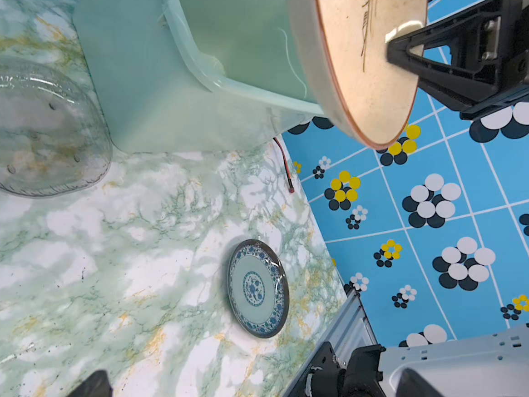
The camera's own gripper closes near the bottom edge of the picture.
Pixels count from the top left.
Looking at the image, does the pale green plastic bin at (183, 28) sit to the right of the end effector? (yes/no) No.
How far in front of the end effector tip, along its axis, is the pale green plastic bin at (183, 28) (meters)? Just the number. 0.254
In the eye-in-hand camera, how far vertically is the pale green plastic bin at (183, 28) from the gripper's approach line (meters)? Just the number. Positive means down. -0.104
